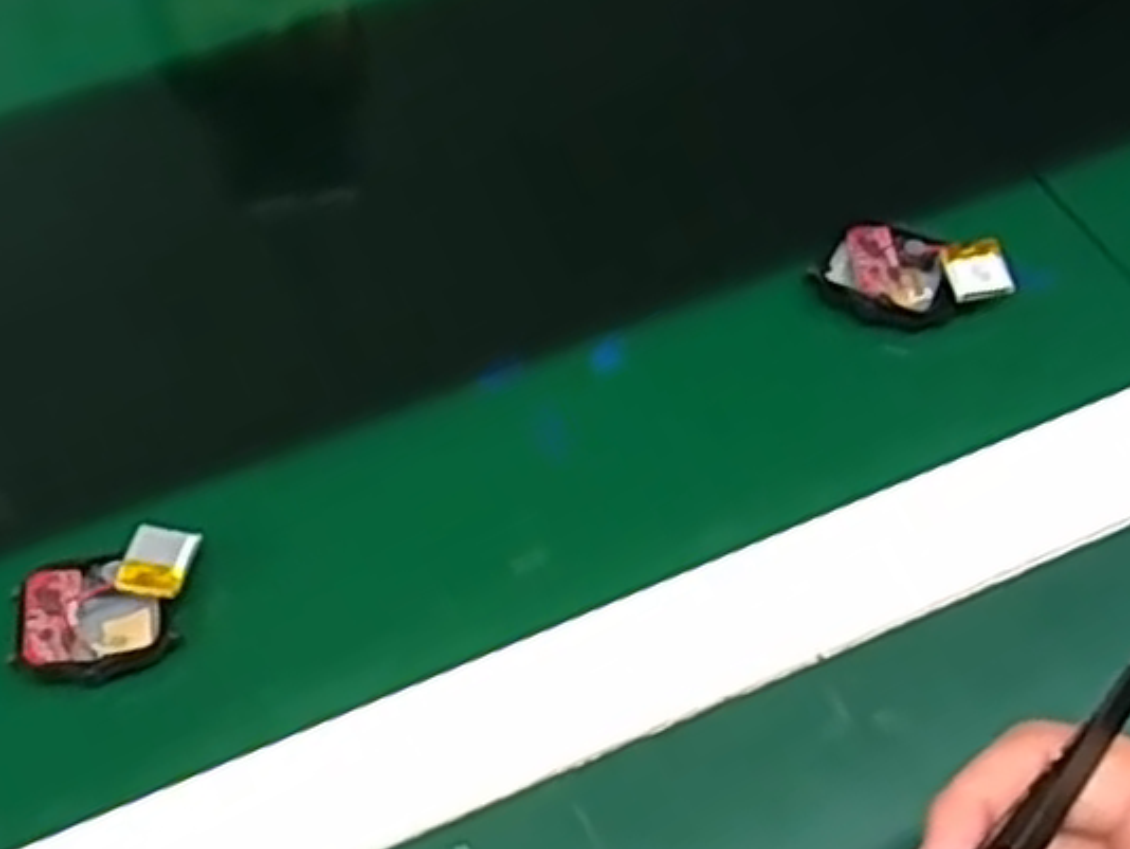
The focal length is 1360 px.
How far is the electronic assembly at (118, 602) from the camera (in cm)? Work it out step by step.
Edges: (15, 624), (201, 544)
Actual size ≈ 5.9 cm
Size in the image = √((201 - 15)² + (624 - 544)²) = 202 px
Depth = focal length × actual size / size in the image = 1360 × 5.9 / 202 = 39.7 cm
